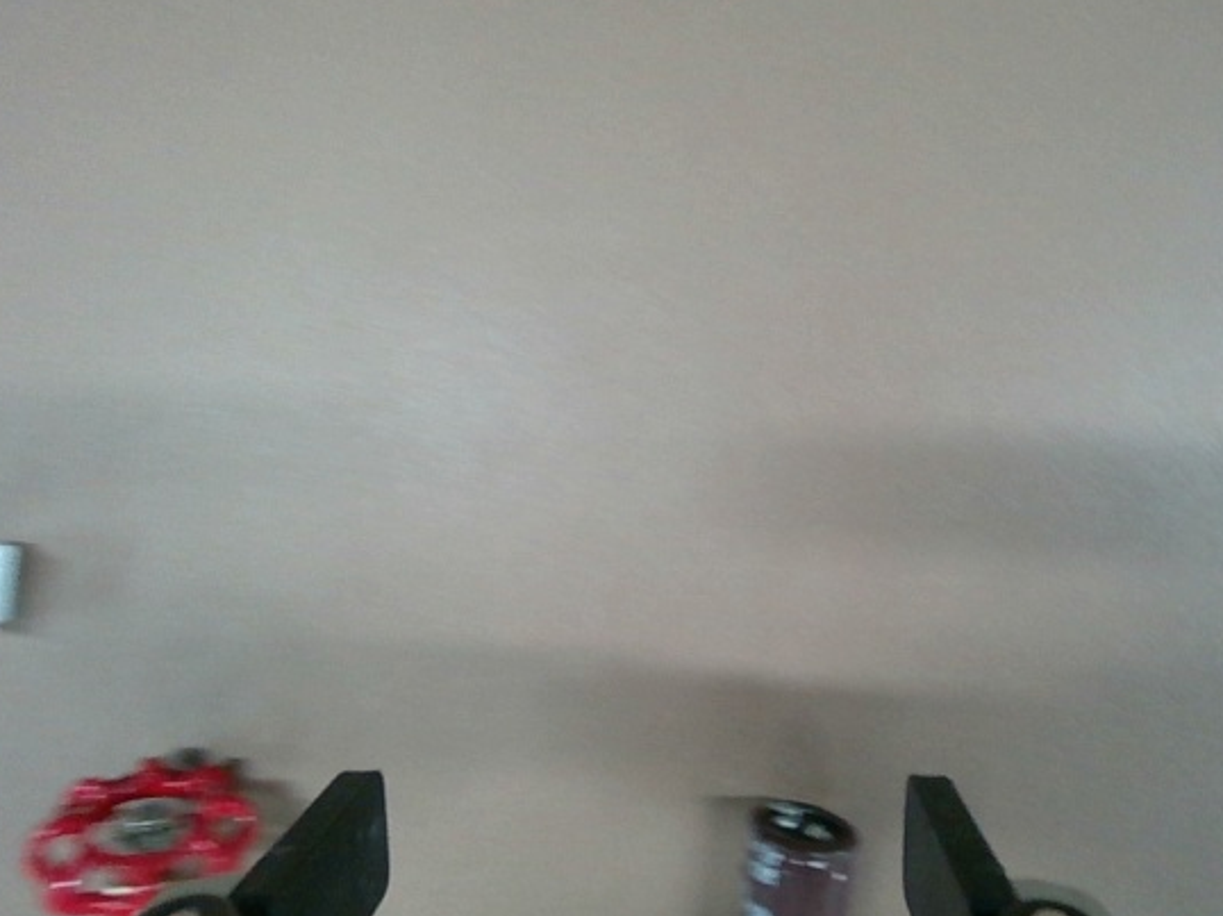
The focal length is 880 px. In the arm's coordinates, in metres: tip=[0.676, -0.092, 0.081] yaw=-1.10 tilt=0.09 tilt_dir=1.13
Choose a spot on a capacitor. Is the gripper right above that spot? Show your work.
Capacitor: pixel (789, 914)
Going straight down, the gripper lands at: (681, 700)
Gap right in the picture: about 0.029 m
Gap up in the picture: about -0.052 m
Picture right, in the arm's axes = (cos(yaw), sin(yaw)) = (cos(-1.10), sin(-1.10)) = (0.454, -0.891)
Picture up, in the arm's axes = (-sin(yaw), cos(yaw)) = (0.891, 0.454)
Move = gap right * picture right + gap up * picture up = 0.029 * (0.454, -0.891) + (-0.052) * (0.891, 0.454) = (-0.033, -0.049) m
New position = tip + move = (0.676, -0.092) + (-0.033, -0.049) = (0.643, -0.141) m
Length of the move = sqrt((-0.033)^2 + (-0.049)^2) = 0.059 m
Lined up (within 0.02 m)? 0.059 >= 0.02, so no
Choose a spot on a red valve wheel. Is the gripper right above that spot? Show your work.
Red valve wheel: pixel (142, 826)
Going straight down, the gripper lands at: (681, 700)
Gap right in the picture: about -0.142 m
Gap up in the picture: about -0.025 m
Picture right, in the arm's axes = (cos(yaw), sin(yaw)) = (cos(-1.10), sin(-1.10)) = (0.454, -0.891)
Picture up, in the arm's axes = (-sin(yaw), cos(yaw)) = (0.891, 0.454)
Move = gap right * picture right + gap up * picture up = -0.142 * (0.454, -0.891) + (-0.025) * (0.891, 0.454) = (-0.087, 0.115) m
New position = tip + move = (0.676, -0.092) + (-0.087, 0.115) = (0.589, 0.023) m
Length of the move = sqrt((-0.087)^2 + 0.115^2) = 0.144 m
Lined up (within 0.02 m)? 0.144 >= 0.02, so no
